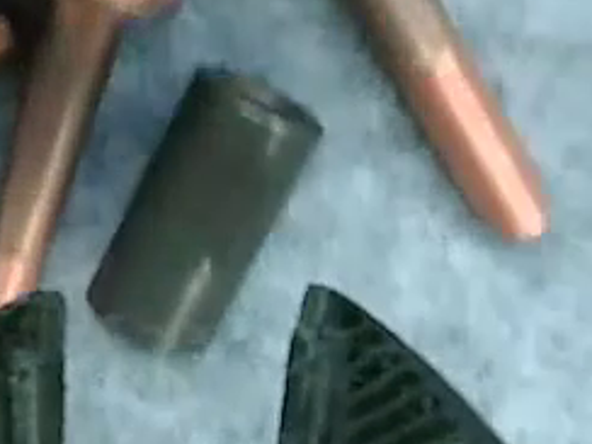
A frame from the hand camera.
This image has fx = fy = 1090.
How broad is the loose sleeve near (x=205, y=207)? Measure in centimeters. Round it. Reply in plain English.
The physical width of the loose sleeve near (x=205, y=207) comes out to 2cm.
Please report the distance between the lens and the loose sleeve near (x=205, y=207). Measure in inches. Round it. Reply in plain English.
The loose sleeve near (x=205, y=207) appears at a camera distance of 5in.
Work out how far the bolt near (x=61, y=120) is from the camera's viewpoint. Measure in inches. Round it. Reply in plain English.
The range from the camera to the bolt near (x=61, y=120) is 5in.
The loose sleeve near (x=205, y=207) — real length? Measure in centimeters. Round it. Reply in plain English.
Along its longest axis, the loose sleeve near (x=205, y=207) measures 4cm.
